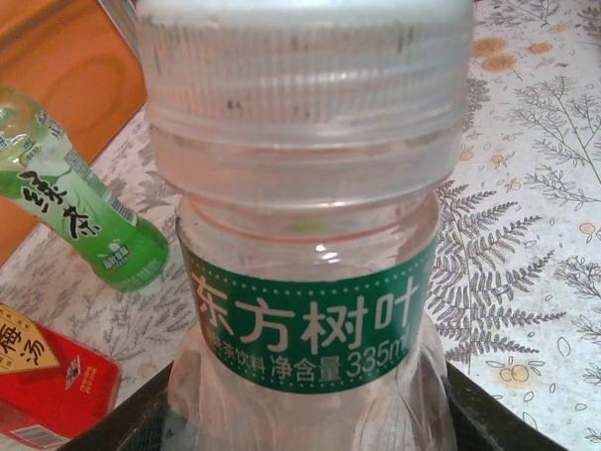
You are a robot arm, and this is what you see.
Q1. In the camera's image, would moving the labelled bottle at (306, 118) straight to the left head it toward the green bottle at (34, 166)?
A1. yes

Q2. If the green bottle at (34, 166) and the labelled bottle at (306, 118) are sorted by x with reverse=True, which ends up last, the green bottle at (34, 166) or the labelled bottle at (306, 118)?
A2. the green bottle

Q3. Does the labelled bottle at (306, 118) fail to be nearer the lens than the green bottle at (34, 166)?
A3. no

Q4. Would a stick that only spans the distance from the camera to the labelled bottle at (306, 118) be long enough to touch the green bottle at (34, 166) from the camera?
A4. no

